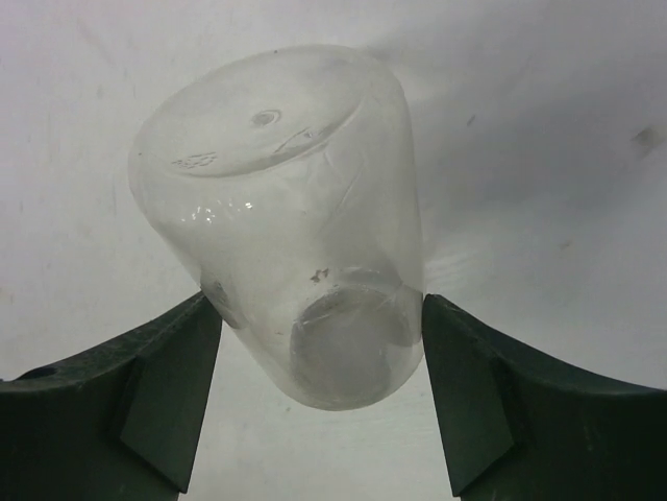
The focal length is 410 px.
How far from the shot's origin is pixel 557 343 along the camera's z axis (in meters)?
0.199

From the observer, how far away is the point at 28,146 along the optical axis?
24.0 centimetres

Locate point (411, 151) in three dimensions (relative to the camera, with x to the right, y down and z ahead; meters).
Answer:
(0.035, -0.043, 0.181)

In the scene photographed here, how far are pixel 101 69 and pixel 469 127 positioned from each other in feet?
0.607

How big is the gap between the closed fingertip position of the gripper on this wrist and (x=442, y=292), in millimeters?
81

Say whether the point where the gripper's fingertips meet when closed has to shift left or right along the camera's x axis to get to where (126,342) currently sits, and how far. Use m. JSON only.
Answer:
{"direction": "left", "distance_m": 0.044}

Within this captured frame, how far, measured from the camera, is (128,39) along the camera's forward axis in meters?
0.199

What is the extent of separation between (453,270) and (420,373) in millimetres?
65

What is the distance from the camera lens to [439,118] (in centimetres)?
17.5

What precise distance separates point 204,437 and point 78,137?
8.58 inches

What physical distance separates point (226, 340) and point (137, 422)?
175mm

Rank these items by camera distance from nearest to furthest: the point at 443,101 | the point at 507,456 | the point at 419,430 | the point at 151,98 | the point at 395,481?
1. the point at 507,456
2. the point at 443,101
3. the point at 151,98
4. the point at 419,430
5. the point at 395,481

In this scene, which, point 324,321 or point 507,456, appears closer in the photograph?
point 507,456

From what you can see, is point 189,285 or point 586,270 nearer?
point 586,270

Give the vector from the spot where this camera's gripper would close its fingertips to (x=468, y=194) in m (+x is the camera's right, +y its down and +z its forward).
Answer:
(0.065, -0.043, 0.035)

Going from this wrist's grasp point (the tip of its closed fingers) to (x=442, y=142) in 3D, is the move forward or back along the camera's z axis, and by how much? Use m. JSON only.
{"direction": "forward", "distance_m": 0.030}

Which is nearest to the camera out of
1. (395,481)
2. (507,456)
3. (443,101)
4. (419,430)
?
(507,456)

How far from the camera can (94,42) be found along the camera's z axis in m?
0.204

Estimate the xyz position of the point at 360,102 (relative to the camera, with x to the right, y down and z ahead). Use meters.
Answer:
(0.011, -0.056, 0.157)

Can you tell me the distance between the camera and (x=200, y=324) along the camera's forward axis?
0.401ft

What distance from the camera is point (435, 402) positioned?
0.130 meters

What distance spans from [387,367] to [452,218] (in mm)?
79

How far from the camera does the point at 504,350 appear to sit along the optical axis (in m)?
0.090

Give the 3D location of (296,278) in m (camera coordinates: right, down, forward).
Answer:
(-0.012, 0.010, 0.138)

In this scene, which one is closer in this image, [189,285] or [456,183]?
[456,183]

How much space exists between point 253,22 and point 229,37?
0.044 feet

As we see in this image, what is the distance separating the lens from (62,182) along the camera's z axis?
244 mm
